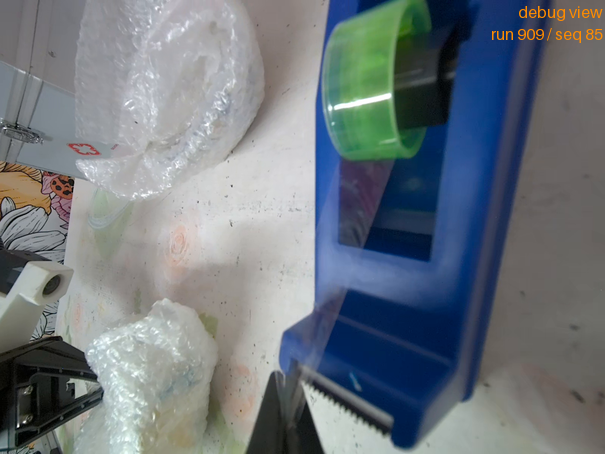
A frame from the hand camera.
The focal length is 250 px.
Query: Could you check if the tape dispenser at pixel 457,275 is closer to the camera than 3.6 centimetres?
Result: no
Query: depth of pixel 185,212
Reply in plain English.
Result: It's roughly 25.7 centimetres from the lens.
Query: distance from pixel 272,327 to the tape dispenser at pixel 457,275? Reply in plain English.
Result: Roughly 12.9 centimetres in a straight line.
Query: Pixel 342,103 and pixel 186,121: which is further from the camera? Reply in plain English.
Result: Pixel 186,121 is farther.
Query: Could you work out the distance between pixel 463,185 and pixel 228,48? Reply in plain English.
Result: Straight line: 12.5 centimetres.
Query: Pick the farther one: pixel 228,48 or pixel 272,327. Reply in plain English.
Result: Farther: pixel 272,327
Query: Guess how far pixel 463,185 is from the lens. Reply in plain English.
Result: That's 6.8 centimetres.
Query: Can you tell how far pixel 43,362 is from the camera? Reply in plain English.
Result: 19.4 centimetres, roughly.
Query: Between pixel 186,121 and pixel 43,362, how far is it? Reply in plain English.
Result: Roughly 22.5 centimetres.
